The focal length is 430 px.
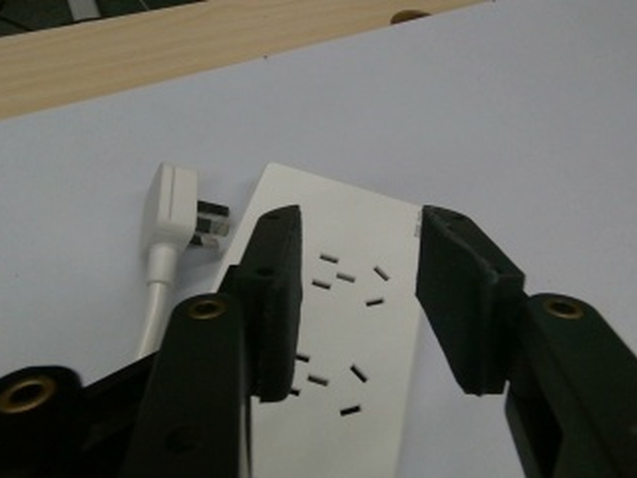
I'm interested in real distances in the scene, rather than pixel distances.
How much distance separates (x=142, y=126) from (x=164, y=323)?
0.405 feet

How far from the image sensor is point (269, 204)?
19.8 cm

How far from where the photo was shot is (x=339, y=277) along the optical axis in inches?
7.24

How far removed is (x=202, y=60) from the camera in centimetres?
30.0

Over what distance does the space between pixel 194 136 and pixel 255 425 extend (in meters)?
0.16

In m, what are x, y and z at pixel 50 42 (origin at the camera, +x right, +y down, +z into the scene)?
(-0.179, -0.132, 0.293)

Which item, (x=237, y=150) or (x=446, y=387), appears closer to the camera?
(x=446, y=387)

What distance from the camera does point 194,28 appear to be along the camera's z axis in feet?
1.03

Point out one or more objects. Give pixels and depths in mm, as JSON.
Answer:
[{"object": "white plug", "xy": [170, 206], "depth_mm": 181}, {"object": "slick pale worktop", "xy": [556, 150], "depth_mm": 271}, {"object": "white power strip", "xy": [379, 349], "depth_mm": 170}]

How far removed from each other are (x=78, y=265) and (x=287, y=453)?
127mm

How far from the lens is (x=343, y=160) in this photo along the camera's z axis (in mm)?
247

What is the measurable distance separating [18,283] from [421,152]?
0.21 m

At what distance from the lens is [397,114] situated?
0.888 feet

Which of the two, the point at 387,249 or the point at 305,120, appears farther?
the point at 305,120

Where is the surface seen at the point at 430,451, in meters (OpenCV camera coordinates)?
(0.046, 0.087, 0.175)

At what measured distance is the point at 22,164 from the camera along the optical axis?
223 millimetres

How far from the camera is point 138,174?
0.23 metres

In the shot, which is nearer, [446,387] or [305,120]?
[446,387]
